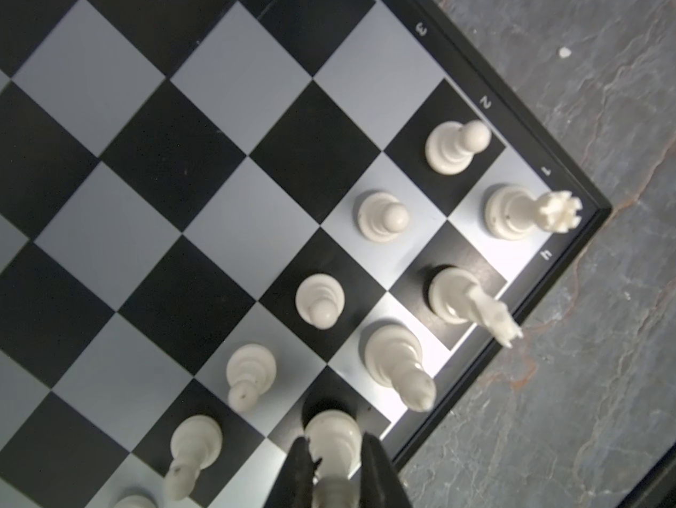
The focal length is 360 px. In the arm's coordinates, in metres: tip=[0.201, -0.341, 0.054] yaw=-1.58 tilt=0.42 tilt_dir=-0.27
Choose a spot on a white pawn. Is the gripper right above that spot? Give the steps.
White pawn: pixel (457, 140)
Spot straight below the gripper: (335, 455)
Offset right in the picture ~ 0.037 m
Offset up in the picture ~ 0.079 m
Picture right, in the arm's axes = (cos(yaw), sin(yaw)) = (cos(-1.58), sin(-1.58)) = (-0.009, -1.000)
Picture up, in the arm's axes = (-sin(yaw), cos(yaw)) = (1.000, -0.009)
Move = offset right * picture right + offset up * picture up = 0.037 * (-0.009, -1.000) + 0.079 * (1.000, -0.009) = (0.079, -0.038) m
Goal = tip + move = (0.201, -0.341) + (0.079, -0.038) = (0.280, -0.379) m
Length of the move = sqrt(0.079**2 + (-0.038)**2) = 0.088 m
Lined up (within 0.02 m)? 0.088 >= 0.02, so no
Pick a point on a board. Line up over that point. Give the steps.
Board: pixel (126, 109)
Spot straight below the gripper: (335, 455)
Offset right in the picture ~ -0.062 m
Offset up in the picture ~ 0.089 m
Picture right, in the arm's axes = (cos(yaw), sin(yaw)) = (cos(-1.58), sin(-1.58)) = (-0.009, -1.000)
Picture up, in the arm's axes = (-sin(yaw), cos(yaw)) = (1.000, -0.009)
Move = offset right * picture right + offset up * picture up = -0.062 * (-0.009, -1.000) + 0.089 * (1.000, -0.009) = (0.090, 0.061) m
Goal = tip + move = (0.201, -0.341) + (0.090, 0.061) = (0.291, -0.280) m
Length of the move = sqrt(0.090**2 + 0.061**2) = 0.109 m
Lined up to begin with (within 0.02 m)? 0.109 >= 0.02, so no
